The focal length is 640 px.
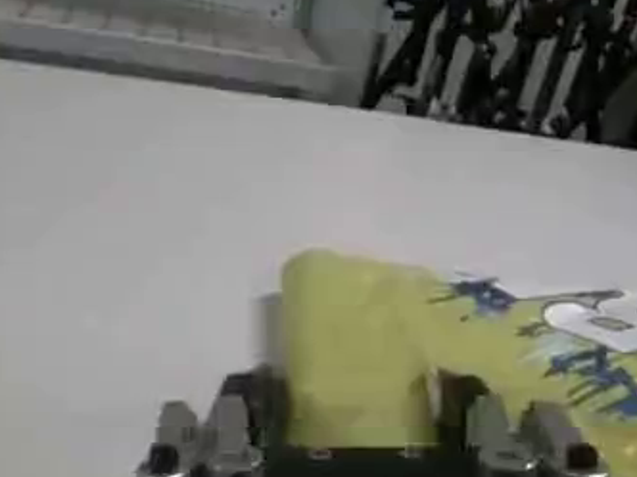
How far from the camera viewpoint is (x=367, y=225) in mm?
376

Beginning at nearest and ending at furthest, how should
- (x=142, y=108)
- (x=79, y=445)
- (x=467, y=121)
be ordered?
(x=79, y=445)
(x=142, y=108)
(x=467, y=121)

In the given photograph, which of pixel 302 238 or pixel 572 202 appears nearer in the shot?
pixel 302 238

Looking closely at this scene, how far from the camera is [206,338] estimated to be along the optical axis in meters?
0.253

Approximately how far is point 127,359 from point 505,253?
24.1 cm

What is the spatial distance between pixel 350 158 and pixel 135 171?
16.7 centimetres

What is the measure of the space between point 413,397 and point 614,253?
0.844 ft

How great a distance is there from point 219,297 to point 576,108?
1331mm

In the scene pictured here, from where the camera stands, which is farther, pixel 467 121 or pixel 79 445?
pixel 467 121

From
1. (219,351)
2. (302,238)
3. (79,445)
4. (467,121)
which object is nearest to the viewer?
(79,445)

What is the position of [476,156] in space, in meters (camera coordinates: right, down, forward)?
(0.137, -0.072, 0.551)

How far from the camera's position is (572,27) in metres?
1.237

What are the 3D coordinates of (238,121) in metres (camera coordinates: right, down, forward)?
(-0.061, -0.090, 0.488)

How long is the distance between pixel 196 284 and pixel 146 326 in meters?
0.039

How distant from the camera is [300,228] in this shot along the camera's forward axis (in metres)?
0.355

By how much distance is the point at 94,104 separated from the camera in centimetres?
45.4

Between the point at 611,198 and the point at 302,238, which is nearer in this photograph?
the point at 302,238

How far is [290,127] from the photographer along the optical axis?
50.7 centimetres

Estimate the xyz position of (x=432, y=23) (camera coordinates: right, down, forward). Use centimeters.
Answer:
(21.6, -40.7, 119.7)

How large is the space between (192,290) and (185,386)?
6.2 centimetres

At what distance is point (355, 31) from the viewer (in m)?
0.965

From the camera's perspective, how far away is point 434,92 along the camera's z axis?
1158mm

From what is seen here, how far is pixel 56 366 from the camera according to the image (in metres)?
0.221
